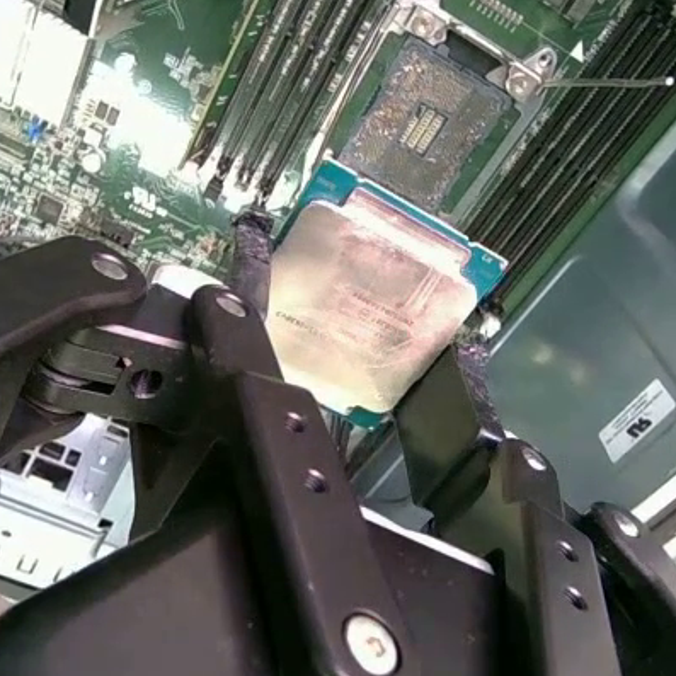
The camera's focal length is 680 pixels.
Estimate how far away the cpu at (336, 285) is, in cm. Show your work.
Physical size ≈ 4.2 cm
Edge pixels: (276, 249), (442, 349)
Size in the image = √((442 - 276)² + (349 - 249)²) = 194 px
Distance from the camera = focal length · physical size / size in the image = 680 · 4.2 / 194 = 14.7 cm
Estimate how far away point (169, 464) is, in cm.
10.1
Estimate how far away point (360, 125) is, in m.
0.28
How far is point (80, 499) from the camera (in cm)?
31.7
